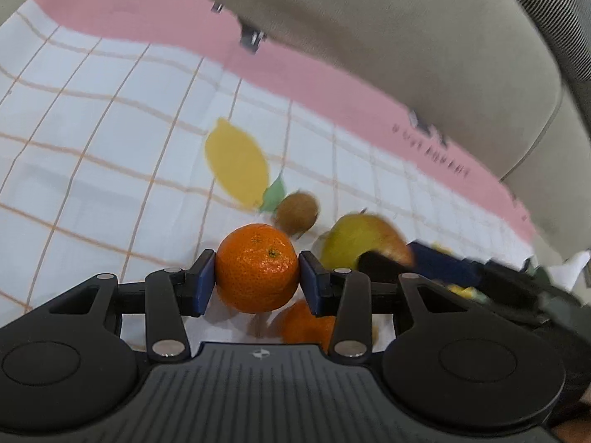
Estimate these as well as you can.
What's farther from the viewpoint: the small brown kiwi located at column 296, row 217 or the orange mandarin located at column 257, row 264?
small brown kiwi
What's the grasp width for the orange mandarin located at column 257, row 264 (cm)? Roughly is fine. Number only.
4
